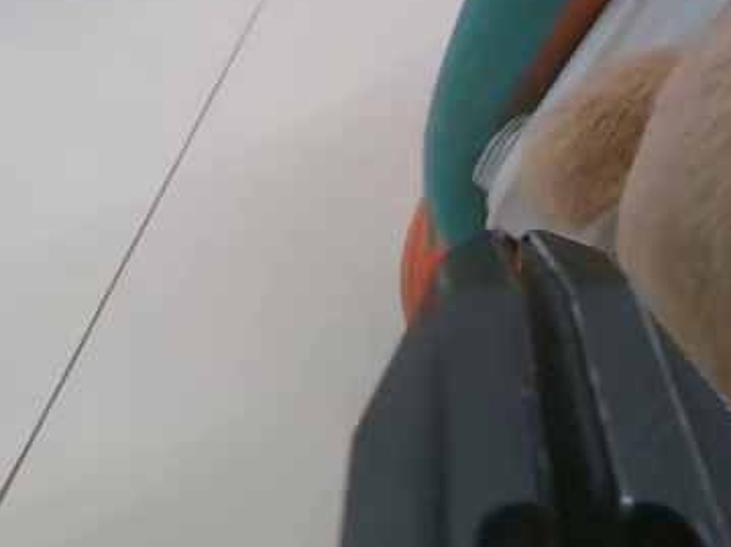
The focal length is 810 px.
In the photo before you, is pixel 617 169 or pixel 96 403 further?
pixel 96 403

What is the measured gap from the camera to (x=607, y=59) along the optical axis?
0.14m

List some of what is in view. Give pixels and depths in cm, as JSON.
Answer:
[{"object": "white box", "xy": [638, 35], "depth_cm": 13.3}]

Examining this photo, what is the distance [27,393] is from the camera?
354 mm

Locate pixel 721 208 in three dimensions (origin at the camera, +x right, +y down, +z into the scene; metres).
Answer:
(0.045, -0.008, 0.099)

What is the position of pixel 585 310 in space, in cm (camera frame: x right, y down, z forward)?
(2.0, 0.3, 7.1)

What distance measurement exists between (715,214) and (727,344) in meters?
0.02

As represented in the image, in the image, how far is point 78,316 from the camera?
384 mm

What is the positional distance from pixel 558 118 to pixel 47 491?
26.4cm

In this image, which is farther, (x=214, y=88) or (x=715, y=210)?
(x=214, y=88)

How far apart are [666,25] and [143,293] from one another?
1.020 feet

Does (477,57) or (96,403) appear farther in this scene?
(96,403)

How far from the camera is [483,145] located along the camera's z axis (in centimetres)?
17.2

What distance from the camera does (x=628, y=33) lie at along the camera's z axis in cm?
13.6

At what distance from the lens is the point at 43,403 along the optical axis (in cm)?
35.0

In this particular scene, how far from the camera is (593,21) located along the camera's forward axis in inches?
5.82

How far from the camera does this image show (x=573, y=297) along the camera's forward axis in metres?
0.07

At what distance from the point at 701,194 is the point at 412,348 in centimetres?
5.1
